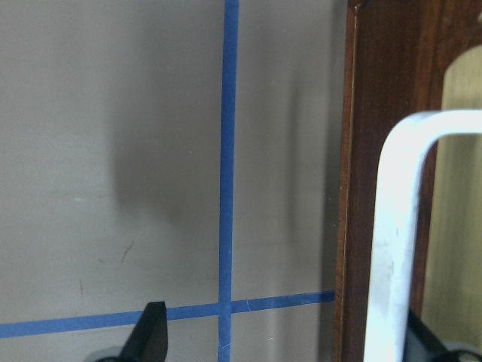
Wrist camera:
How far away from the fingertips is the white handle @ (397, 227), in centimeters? 7 cm
